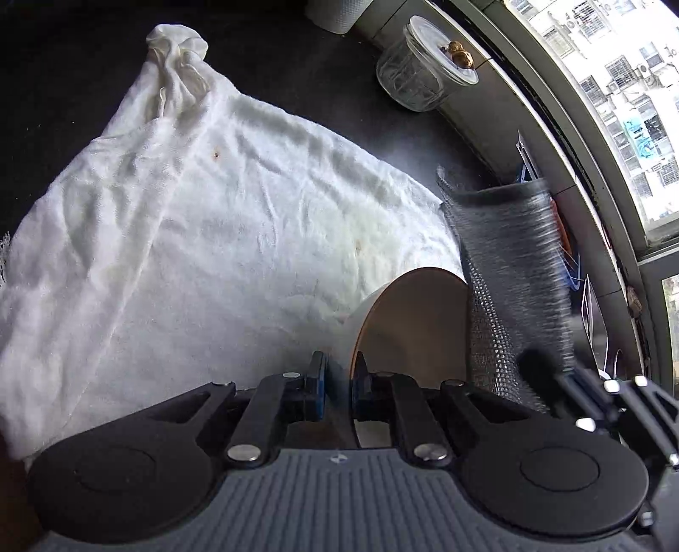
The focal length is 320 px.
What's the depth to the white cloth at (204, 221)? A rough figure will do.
17 centimetres.
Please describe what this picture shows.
A black robotic gripper holds the rim of a pale, rounded vessel over a white cloth on a dark surface, with a grey mesh cloth, a lidded glass jar and a window nearby.
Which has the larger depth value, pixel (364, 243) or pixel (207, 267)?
Pixel (364, 243).
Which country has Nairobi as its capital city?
Nairobi is the capital city of Kenya.
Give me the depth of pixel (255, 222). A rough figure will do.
19 centimetres.
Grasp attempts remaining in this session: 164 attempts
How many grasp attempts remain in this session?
There are 164 attempts remaining in this session.
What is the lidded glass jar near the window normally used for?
It is normally used for storing small items or food.
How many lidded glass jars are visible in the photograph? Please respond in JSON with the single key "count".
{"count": 1}
